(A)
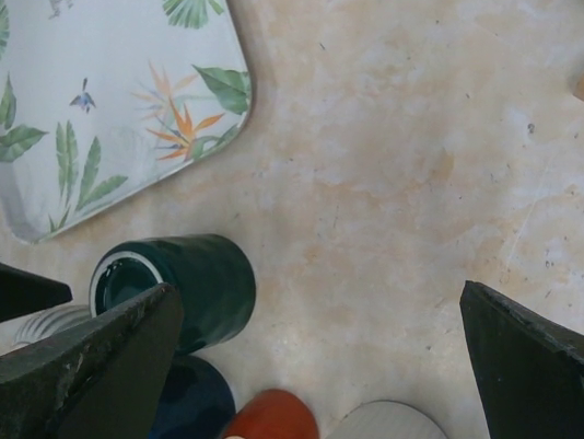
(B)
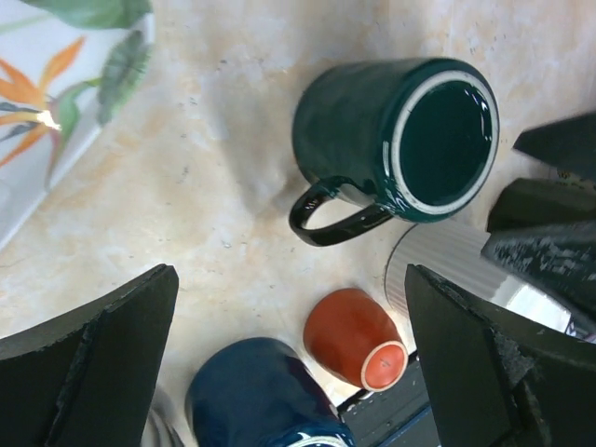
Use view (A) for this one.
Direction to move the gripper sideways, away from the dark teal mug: right.
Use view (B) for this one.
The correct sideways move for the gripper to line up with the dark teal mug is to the right.
